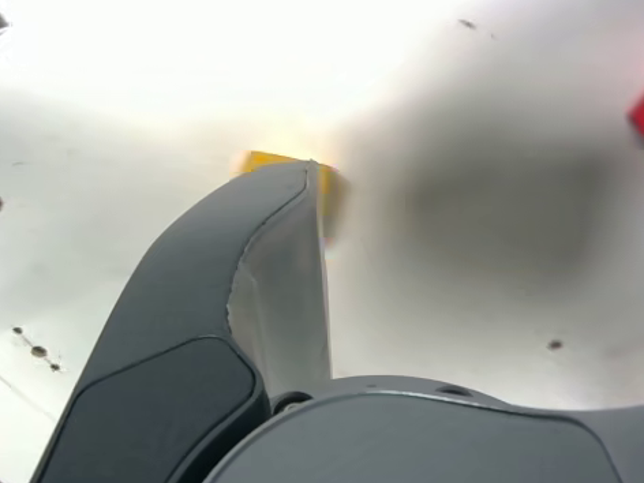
more distant: the surface at (x=186, y=186) or the surface at (x=38, y=405) ... surface at (x=38, y=405)
estimated depth of the surface at (x=88, y=57) (centimetres) ... 24.1
nearer of the surface at (x=21, y=329) and the surface at (x=216, y=111) ... surface at (x=216, y=111)
the surface at (x=38, y=405) → the surface at (x=405, y=111) length (centimetres) ... 34.2
depth reading for the surface at (x=486, y=3) (centimetres) ... 21.3
the surface at (x=405, y=111) depth value (centimetres) ... 24.2
the surface at (x=88, y=57) distance from the surface at (x=186, y=186) (centimetres) ... 7.6
